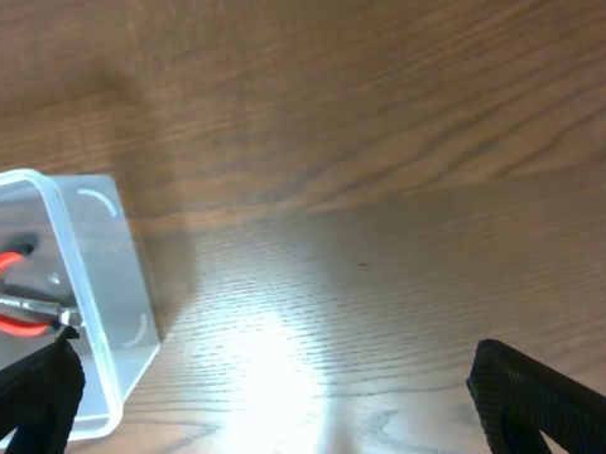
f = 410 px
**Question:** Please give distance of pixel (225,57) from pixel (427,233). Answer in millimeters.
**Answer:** 204 millimeters

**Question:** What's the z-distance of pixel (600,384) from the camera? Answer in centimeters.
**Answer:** 33.4 centimeters

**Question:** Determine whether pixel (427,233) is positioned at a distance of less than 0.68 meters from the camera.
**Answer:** yes

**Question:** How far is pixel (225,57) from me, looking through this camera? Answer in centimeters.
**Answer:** 30.5 centimeters

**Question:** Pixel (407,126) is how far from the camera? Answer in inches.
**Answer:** 12.0 inches

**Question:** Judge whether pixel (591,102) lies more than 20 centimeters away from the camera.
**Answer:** yes

